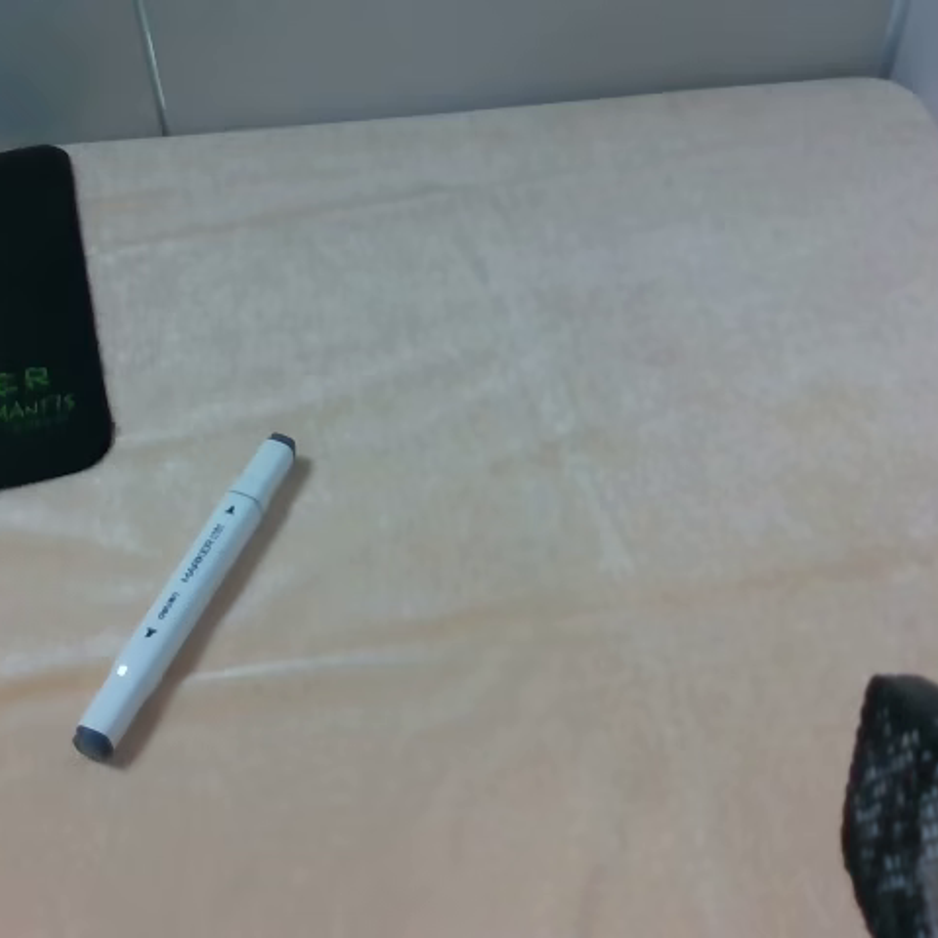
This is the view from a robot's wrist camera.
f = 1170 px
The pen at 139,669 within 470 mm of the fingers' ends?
yes
